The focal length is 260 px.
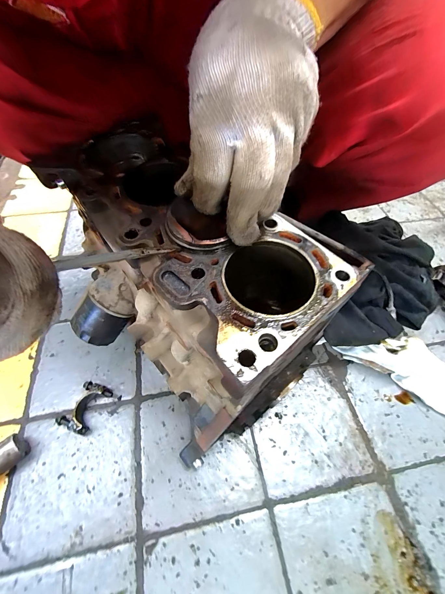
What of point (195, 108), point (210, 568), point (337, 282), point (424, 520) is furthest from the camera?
point (424, 520)

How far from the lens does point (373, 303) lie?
385mm

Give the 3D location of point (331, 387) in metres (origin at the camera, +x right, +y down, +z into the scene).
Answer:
(0.170, 0.140, 0.403)

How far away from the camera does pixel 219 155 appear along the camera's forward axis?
6.62 inches

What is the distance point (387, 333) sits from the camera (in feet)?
1.202

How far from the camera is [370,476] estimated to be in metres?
0.338

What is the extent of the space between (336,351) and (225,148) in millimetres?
380

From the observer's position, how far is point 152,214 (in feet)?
0.778

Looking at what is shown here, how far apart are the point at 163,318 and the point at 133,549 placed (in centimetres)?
25.9

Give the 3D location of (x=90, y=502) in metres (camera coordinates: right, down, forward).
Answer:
(-0.158, 0.245, 0.310)

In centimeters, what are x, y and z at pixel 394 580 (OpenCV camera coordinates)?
(18.8, 30.9, 28.3)

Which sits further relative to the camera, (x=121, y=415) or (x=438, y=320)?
(x=438, y=320)

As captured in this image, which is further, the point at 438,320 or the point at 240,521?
the point at 438,320

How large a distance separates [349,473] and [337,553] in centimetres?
8.3

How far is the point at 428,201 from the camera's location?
2.324ft

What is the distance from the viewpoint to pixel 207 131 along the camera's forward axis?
0.532 ft

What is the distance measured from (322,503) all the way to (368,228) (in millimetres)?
406

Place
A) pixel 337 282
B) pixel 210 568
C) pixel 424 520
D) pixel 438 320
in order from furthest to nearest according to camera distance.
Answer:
pixel 438 320
pixel 424 520
pixel 210 568
pixel 337 282

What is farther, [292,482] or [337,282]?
[292,482]

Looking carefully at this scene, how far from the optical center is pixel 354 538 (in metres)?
0.302

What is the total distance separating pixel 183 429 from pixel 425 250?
0.476 m

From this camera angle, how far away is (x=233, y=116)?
0.510ft

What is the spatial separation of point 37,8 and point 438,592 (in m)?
0.658
